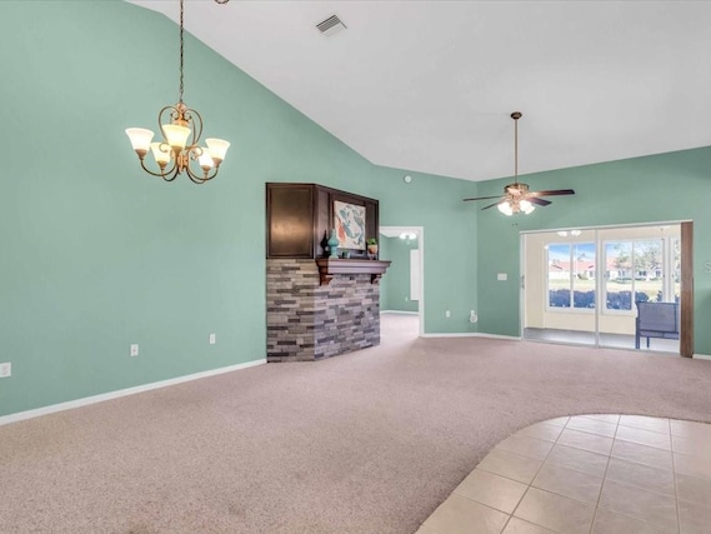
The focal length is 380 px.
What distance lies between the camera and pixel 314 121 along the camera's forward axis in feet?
19.5

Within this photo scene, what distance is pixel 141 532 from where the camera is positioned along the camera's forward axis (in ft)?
6.26

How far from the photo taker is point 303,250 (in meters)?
5.42

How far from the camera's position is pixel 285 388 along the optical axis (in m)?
4.18

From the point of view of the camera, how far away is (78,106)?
12.2ft

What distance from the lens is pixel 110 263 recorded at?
395 cm

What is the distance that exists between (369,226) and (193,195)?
2907 millimetres

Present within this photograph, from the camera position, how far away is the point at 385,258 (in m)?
11.2

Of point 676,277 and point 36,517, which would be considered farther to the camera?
point 676,277

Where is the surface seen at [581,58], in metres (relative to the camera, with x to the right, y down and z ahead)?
(2.25, -2.07, 3.69)

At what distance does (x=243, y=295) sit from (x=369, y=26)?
3490 mm

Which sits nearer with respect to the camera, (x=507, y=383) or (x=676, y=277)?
(x=507, y=383)

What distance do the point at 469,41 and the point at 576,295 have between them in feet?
18.6

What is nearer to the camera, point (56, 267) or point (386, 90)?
point (56, 267)

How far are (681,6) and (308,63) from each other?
361cm

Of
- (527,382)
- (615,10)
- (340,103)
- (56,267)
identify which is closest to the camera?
(615,10)

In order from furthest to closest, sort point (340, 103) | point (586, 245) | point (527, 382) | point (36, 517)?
point (586, 245), point (340, 103), point (527, 382), point (36, 517)

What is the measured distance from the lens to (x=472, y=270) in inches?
286

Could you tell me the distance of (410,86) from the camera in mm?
4663

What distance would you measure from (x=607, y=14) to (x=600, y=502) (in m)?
3.67

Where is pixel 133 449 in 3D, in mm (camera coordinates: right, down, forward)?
(-1611, 1325, 2802)

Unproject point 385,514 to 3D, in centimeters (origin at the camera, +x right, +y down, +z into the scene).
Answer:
(16, 131, 200)

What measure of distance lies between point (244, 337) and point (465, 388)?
2.89 meters
